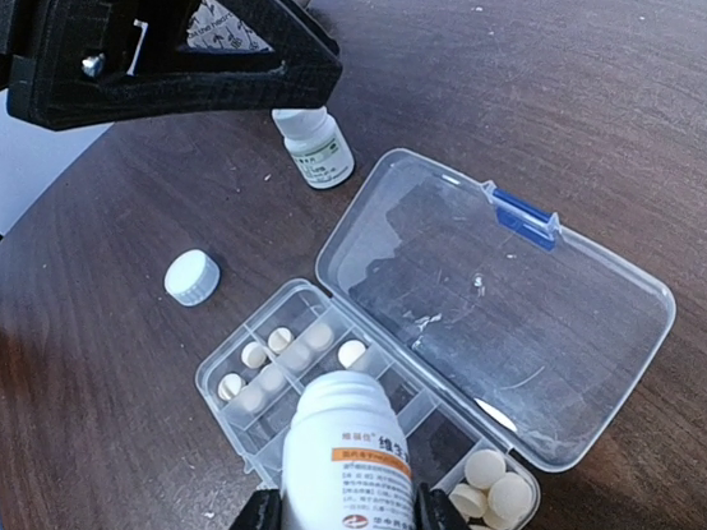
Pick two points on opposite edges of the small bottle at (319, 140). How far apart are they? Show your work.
Physical span ≈ 2.9 cm
Edges: (291, 155), (340, 130)
Apparent span = √((340 − 291)² + (155 − 130)²) = 55 px
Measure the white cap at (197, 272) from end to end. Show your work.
Physical span ≈ 2.8 cm
Edges: (174, 296), (211, 259)
Apparent span = √((211 − 174)² + (296 − 259)²) = 52 px
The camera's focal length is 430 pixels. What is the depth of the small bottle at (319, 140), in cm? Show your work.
Depth = focal length × physical span / apparent span = 430 × 2.9 / 55 = 22.7 cm
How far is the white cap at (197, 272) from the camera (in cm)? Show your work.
Depth = focal length × physical span / apparent span = 430 × 2.8 / 52 = 23.2 cm
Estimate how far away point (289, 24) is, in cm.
9.5
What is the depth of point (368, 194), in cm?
17.9
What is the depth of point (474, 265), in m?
0.173
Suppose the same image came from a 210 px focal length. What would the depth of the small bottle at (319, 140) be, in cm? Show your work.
Depth = focal length × physical span / apparent span = 210 × 2.9 / 55 = 11.1 cm
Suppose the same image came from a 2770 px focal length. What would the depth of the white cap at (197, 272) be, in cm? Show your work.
Depth = focal length × physical span / apparent span = 2770 × 2.8 / 52 = 149.2 cm
